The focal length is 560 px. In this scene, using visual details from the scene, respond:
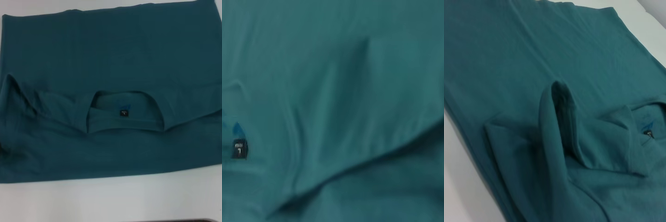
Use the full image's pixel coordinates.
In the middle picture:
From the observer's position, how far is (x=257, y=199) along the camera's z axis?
341 mm

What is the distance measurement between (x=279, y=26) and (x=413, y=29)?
0.139 metres

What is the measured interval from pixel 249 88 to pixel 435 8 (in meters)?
0.140

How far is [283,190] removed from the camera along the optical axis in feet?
1.053

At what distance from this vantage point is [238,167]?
371 millimetres

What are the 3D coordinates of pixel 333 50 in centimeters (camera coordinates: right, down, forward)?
(0.0, -3.6, 33.6)

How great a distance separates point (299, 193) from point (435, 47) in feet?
0.359

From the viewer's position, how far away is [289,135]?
329 millimetres

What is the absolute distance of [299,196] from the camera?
31.5cm

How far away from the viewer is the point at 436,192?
0.829 ft

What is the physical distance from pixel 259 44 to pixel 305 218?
0.527 ft

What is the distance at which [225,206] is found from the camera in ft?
1.224

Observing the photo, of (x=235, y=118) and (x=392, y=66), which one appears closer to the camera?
(x=392, y=66)

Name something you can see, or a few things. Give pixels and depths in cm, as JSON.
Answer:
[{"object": "label", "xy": [239, 148], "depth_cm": 38.4}]

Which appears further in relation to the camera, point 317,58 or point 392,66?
point 317,58

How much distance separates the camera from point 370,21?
326 mm

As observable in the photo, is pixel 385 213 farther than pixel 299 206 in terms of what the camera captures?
No

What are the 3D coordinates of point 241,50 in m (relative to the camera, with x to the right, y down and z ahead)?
(-0.072, -0.047, 0.441)
